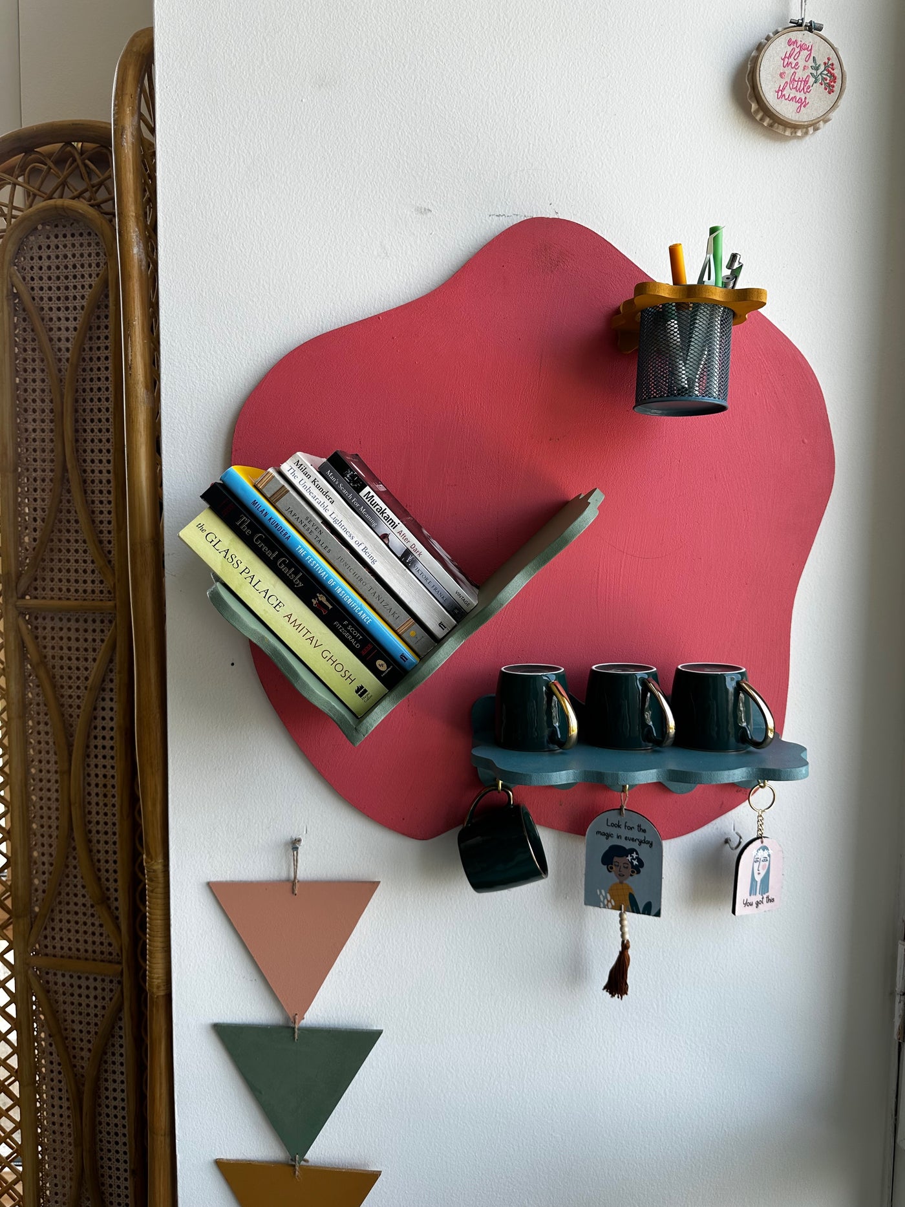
Prompt: The yellow book at <284, 612> is how far from the camera? Answer in m. Answer in JSON.
Response: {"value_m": 0.660}

Prompt: I want to know how far the white book at <353, 534> is from the camera. Answer in m. Answer in JSON.
Response: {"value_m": 0.667}

Prompt: Distance of the black book at <303, 583> relative to the yellow book at <284, 612>? Answer in m. Answer in JSON.
Response: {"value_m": 0.025}

